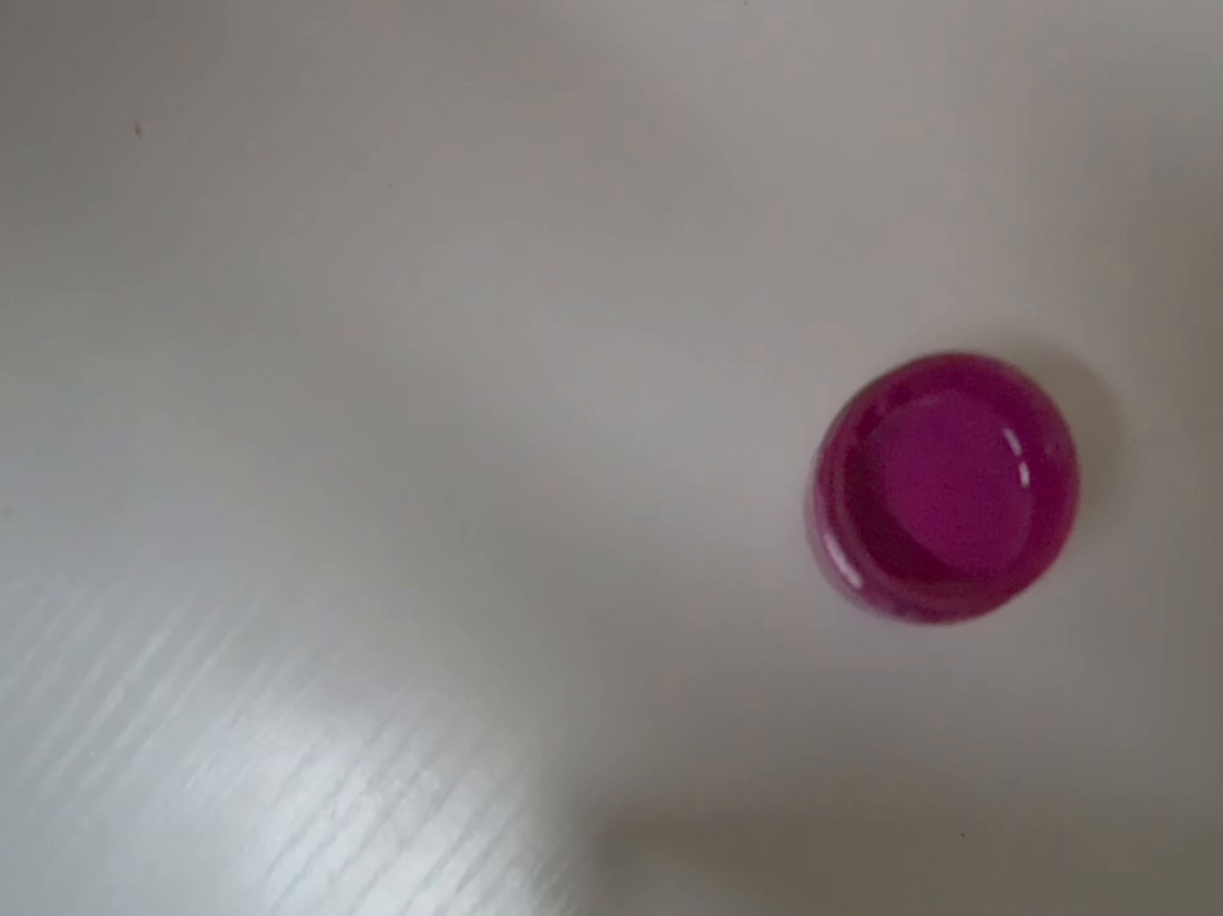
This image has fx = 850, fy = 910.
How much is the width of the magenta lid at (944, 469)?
Somewhere near 38 mm.
